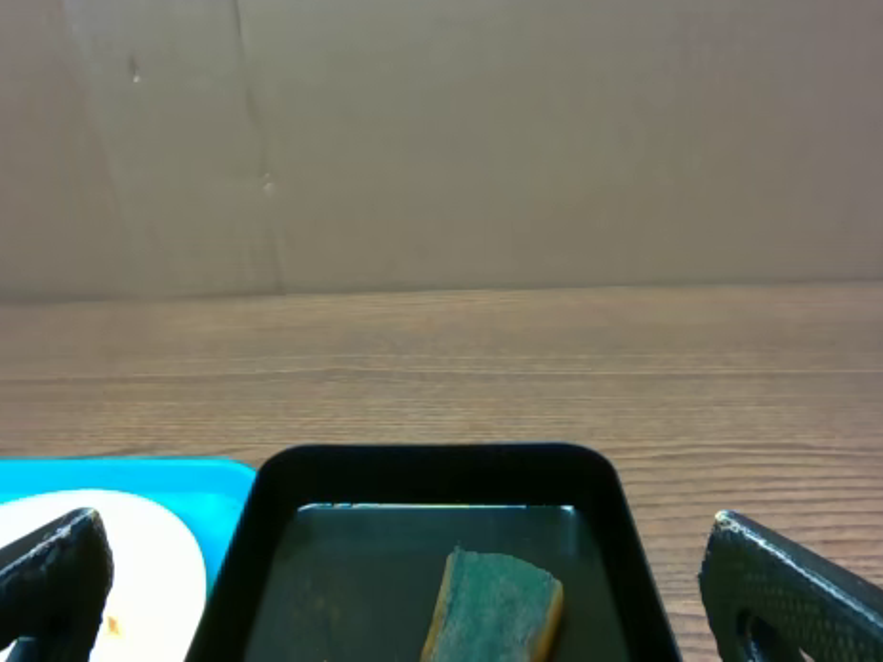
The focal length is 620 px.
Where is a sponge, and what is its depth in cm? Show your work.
Pixel: (498, 596)
Endpoints: (438, 601), (554, 632)
Size in the image = √((554 − 438)² + (632 − 601)²) = 120 px
Actual size ≈ 5.0 cm
Distance from the camera = focal length × actual size ÷ size in the image = 620 × 5.0 ÷ 120 = 25.8 cm
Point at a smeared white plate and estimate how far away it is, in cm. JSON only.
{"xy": [155, 598], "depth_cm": 29.7}
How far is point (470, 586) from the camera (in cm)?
27.0
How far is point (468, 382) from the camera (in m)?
0.476
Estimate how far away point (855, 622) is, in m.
0.064
